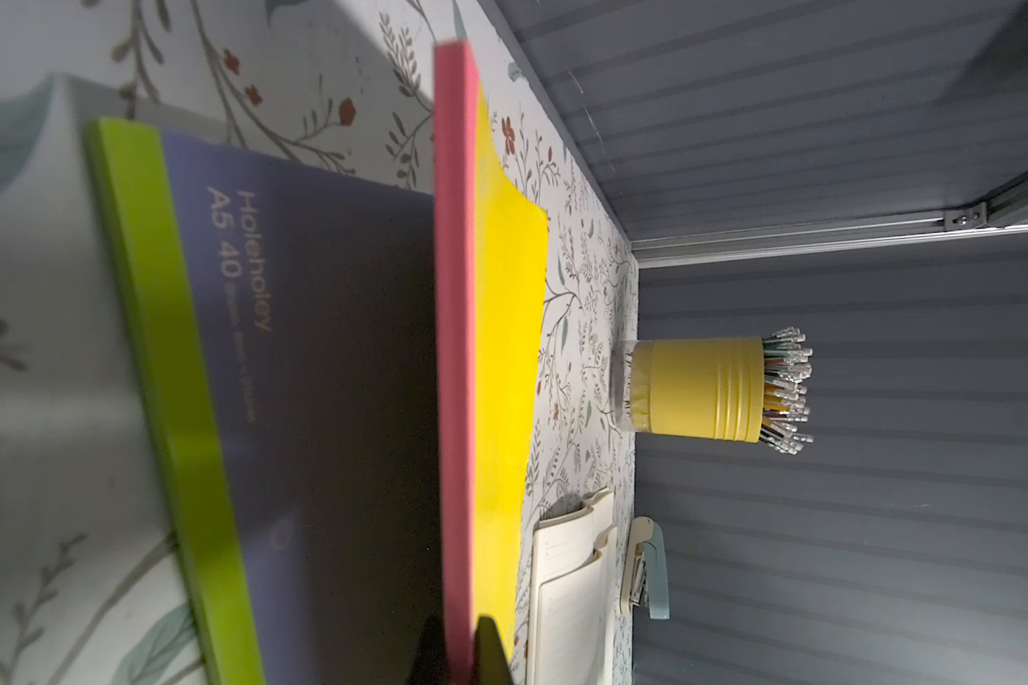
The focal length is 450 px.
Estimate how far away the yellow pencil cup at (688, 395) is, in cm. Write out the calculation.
True size ~ 10.4 cm
Edges: (688, 340), (688, 435)
Size in the image = 435 - 340 = 95 px
Distance from the camera = focal length * true size / size in the image = 450 * 10.4 / 95 = 49.3 cm
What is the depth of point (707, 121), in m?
0.413
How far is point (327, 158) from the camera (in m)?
0.127
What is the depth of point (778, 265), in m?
0.747
